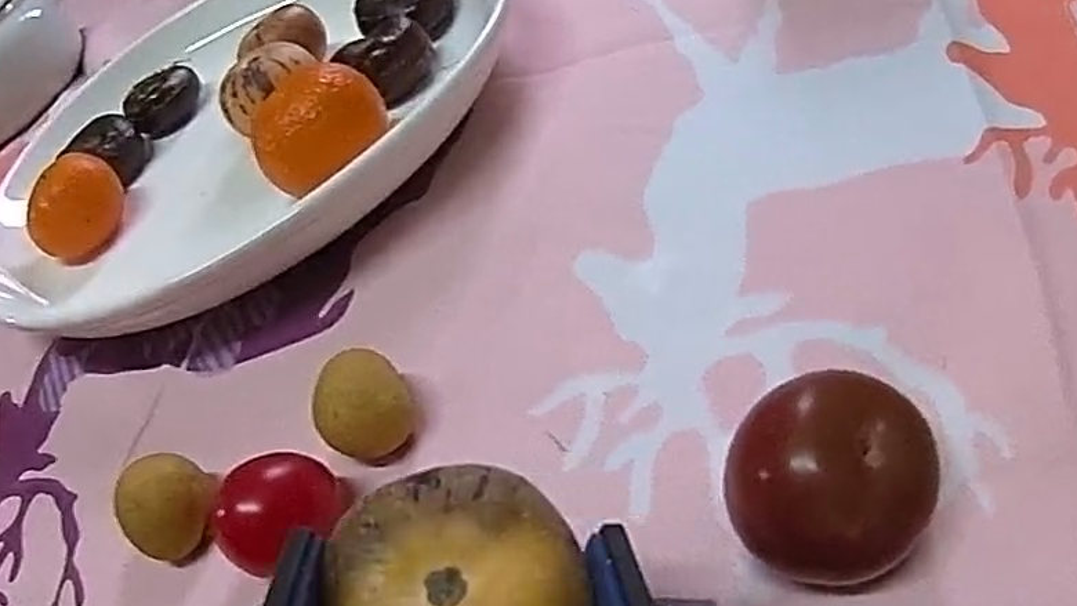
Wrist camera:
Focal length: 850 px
The small yellow-brown round fruit at pixel x=362, y=403 and the white oval plate differ in depth, and the closer of them is the small yellow-brown round fruit.
Side to side, the width of the small yellow-brown round fruit at pixel x=362, y=403 is about 2.9 centimetres.
The estimated distance from the white oval plate at pixel x=170, y=242 to the small yellow-brown round fruit at pixel x=362, y=403 is 15.1 centimetres.
